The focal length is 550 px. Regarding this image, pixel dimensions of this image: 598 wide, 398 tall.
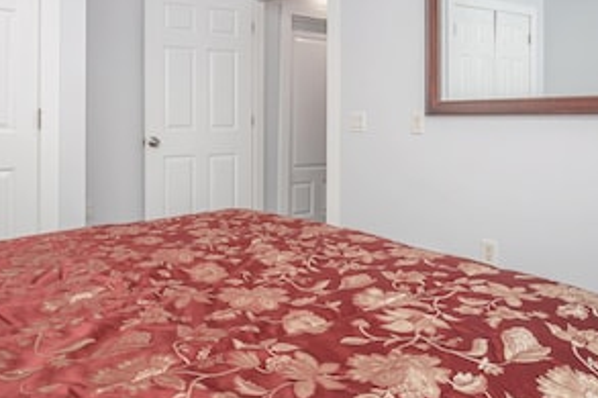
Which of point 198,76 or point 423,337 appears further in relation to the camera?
point 198,76

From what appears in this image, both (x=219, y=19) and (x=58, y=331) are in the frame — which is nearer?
(x=58, y=331)

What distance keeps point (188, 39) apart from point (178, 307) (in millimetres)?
3086

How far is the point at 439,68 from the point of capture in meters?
2.92

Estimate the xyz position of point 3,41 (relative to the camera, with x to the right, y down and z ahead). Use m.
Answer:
(-1.52, -0.80, 2.55)

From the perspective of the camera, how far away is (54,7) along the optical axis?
267cm

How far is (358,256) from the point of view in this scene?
59.4 inches

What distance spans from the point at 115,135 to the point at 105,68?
479 millimetres

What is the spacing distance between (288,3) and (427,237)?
2477mm

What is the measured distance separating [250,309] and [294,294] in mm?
127

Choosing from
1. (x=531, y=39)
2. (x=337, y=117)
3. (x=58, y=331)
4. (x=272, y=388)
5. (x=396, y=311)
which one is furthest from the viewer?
(x=337, y=117)

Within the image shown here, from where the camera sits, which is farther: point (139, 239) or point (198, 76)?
point (198, 76)

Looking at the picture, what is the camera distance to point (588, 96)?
2.40 meters

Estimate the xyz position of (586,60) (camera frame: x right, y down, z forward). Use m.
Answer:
(1.18, -0.59, 2.42)

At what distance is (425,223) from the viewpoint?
3080 mm

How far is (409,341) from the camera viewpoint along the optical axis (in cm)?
96

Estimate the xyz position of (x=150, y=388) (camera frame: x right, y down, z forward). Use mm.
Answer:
(-211, 260, 760)

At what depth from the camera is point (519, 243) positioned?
271cm

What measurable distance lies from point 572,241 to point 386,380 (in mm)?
1989

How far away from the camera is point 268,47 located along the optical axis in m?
4.48

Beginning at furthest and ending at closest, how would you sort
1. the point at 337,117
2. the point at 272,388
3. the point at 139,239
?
the point at 337,117
the point at 139,239
the point at 272,388

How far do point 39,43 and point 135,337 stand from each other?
2.30m

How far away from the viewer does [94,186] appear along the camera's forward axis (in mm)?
3659
